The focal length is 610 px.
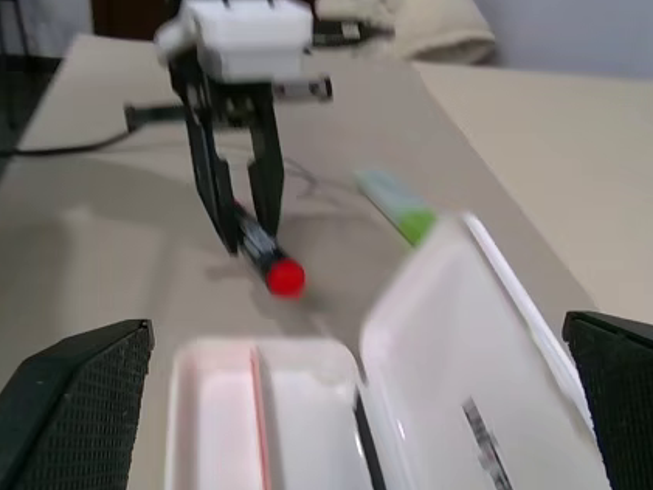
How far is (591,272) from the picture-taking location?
42.5cm

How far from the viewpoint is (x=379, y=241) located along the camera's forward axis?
0.42m

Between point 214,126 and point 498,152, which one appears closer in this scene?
point 214,126

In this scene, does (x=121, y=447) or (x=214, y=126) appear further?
(x=214, y=126)

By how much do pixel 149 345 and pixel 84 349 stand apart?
0.02 meters

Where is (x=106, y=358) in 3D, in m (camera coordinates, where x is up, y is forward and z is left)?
(-0.015, 0.081, 0.030)

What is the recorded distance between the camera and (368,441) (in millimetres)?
272

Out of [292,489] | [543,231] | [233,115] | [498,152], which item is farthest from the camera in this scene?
[498,152]

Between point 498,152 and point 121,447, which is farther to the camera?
point 498,152

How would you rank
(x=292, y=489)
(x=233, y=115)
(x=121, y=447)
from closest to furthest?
(x=121, y=447) → (x=292, y=489) → (x=233, y=115)

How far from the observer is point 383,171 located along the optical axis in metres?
0.51

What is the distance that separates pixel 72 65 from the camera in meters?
0.62

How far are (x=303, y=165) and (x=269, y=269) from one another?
198 mm

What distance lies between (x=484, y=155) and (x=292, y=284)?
12.12 inches

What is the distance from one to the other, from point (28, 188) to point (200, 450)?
0.25m

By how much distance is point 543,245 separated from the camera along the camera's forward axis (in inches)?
17.54

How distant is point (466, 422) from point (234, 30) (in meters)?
0.18

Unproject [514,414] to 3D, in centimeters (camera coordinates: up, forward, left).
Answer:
(-5.7, 20.2, -6.3)

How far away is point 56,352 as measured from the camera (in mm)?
77

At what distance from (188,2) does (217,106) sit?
0.165 ft

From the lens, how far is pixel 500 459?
203mm

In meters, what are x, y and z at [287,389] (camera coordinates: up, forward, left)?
(-0.071, 0.294, 0.019)

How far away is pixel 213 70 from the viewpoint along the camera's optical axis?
0.27m
